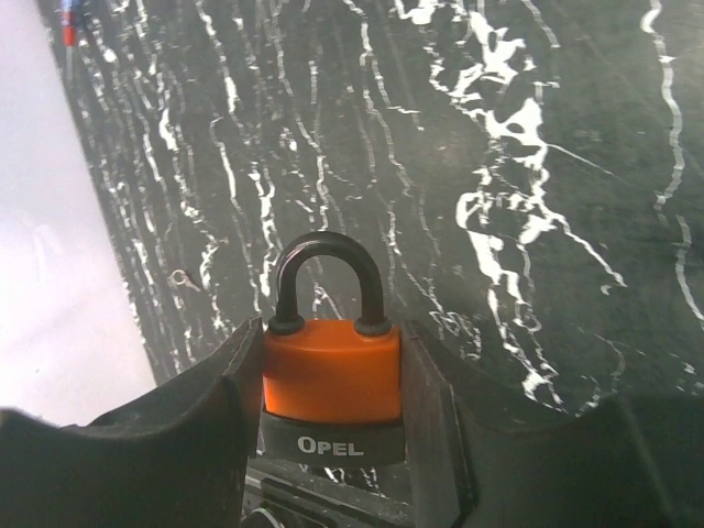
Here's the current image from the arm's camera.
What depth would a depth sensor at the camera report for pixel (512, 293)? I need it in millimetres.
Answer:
257 mm
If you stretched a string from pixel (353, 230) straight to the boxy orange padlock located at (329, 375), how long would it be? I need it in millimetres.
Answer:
197 mm
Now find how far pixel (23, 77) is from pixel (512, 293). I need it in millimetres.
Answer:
747 mm
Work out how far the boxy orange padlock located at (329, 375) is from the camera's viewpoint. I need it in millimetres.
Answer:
139 mm
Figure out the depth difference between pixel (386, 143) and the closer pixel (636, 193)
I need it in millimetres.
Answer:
86 mm
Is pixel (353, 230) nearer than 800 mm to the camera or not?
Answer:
yes
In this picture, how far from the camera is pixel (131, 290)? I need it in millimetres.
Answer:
657 mm
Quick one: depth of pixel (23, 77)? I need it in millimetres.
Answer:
669 mm
